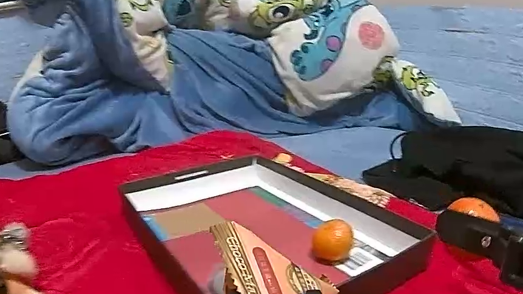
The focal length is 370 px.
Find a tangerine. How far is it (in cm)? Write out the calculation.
Location: (334, 235)
Opposite edges: (332, 219), (332, 262)
Size in pixels = 262 − 219 = 43 px
Physical size ≈ 3.9 cm
Distance from the camera = focal length × physical size / size in pixels = 370 × 3.9 / 43 = 33.6 cm
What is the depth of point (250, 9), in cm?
100.1
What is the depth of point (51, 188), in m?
0.54
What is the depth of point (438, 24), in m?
0.96
